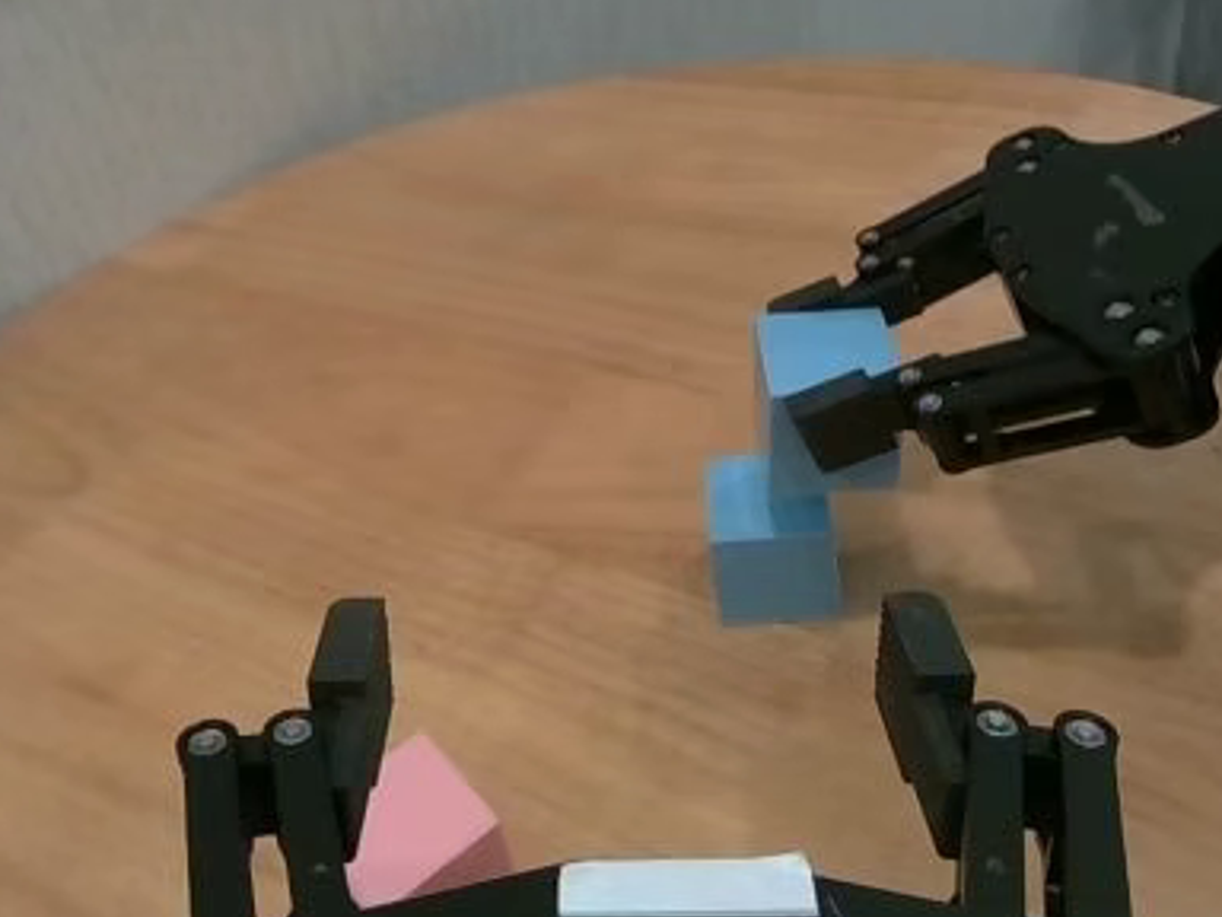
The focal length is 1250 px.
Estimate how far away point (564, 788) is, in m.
0.29
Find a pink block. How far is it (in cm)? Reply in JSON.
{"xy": [431, 832], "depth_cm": 24.8}
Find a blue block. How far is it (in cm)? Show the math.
Pixel: (771, 546)
Opposite edges: (710, 546), (833, 532)
Size in the image = √((833 - 710)² + (546 - 532)²) = 124 px
Physical size ≈ 2.9 cm
Distance = focal length × physical size / size in the image = 1250 × 2.9 / 124 = 29.2 cm
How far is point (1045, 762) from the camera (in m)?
0.14
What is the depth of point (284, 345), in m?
0.46
